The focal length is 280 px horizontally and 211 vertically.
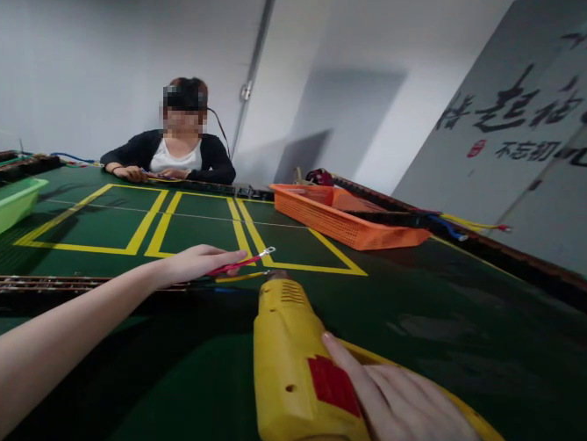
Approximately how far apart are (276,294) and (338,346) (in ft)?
0.305

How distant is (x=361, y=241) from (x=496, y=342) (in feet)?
1.000

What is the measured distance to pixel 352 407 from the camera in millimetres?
187

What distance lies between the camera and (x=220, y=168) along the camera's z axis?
125.1cm

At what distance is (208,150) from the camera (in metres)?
1.249

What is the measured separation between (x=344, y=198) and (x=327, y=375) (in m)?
0.868

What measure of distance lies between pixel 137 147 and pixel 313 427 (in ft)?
4.238

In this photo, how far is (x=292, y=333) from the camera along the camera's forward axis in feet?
0.804

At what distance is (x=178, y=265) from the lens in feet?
0.928

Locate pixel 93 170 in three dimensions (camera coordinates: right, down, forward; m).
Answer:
(-0.861, -0.301, 1.072)

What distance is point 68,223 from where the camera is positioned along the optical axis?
1.531 feet

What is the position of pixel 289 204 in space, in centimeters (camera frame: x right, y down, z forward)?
(-1.4, -6.0, 83.4)

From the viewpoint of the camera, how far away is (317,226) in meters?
0.763

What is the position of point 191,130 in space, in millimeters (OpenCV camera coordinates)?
(-434, -523, 1182)

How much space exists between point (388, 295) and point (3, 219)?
63.7 centimetres

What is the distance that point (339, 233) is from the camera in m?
0.722

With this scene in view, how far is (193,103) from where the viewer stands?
1140 mm
